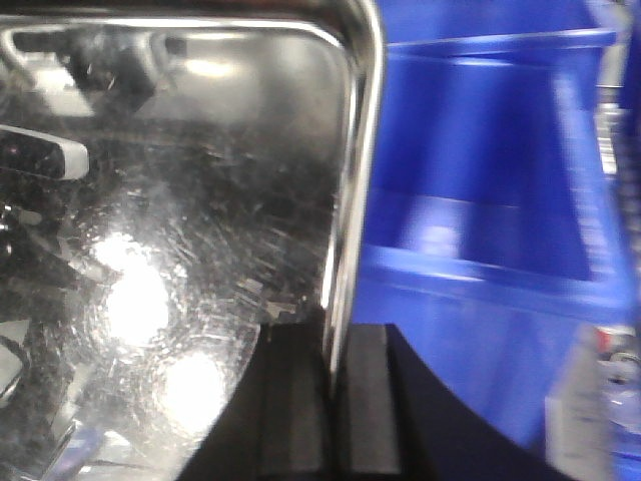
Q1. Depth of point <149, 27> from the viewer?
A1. 7.3 inches

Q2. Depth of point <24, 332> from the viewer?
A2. 7.2 inches

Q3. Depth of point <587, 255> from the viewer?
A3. 11.6 inches

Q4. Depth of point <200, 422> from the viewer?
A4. 6.1 inches

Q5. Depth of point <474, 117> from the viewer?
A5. 22.5 inches

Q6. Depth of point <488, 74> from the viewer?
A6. 21.4 inches

